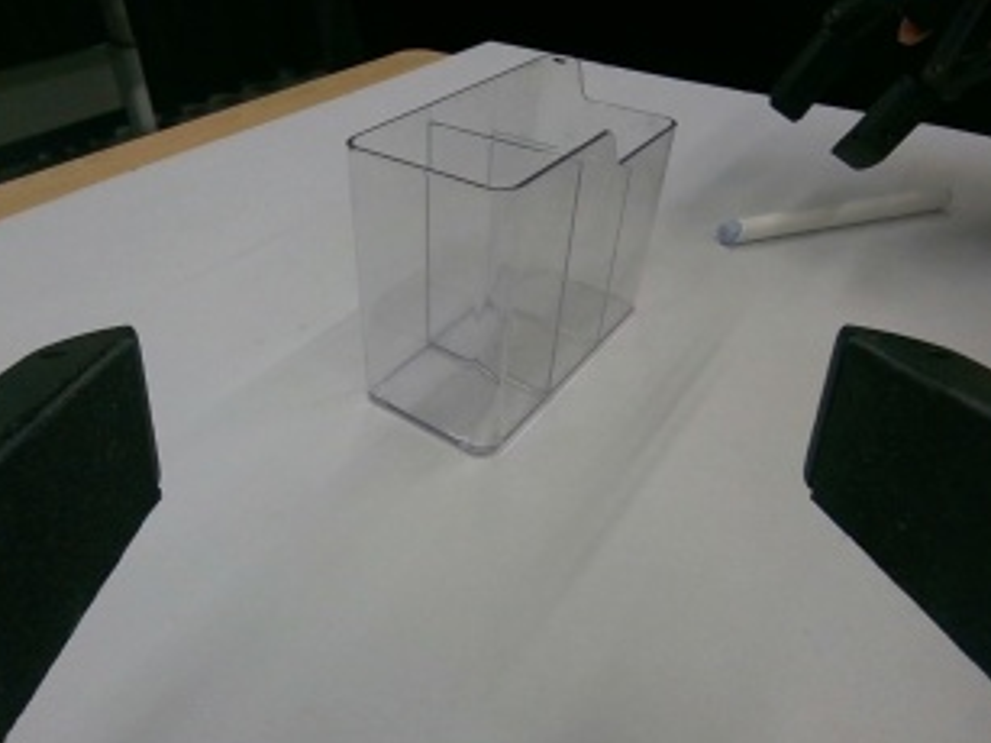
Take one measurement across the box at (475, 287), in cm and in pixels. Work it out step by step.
Actual size: about 15.5 cm
Endpoints: (442, 433), (529, 59)
Size in pixels = sqrt((529 - 442)^2 + (433 - 59)^2) = 384 px
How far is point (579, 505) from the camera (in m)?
0.237
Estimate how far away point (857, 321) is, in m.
0.322
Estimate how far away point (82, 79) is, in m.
1.769
